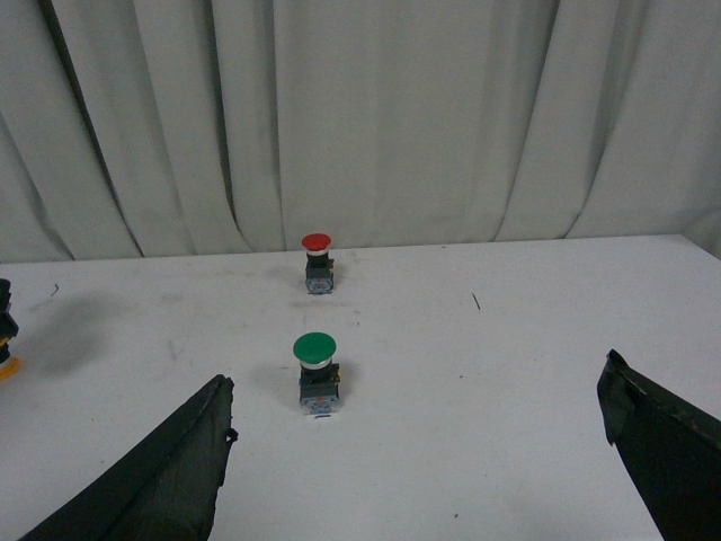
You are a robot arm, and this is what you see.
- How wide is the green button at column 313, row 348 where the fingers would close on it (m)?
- 0.037m.
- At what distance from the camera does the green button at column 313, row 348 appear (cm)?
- 39.6cm.
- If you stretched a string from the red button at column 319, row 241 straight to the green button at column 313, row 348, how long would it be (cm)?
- 21.6cm.
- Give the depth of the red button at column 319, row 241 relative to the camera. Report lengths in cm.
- 58.3cm.
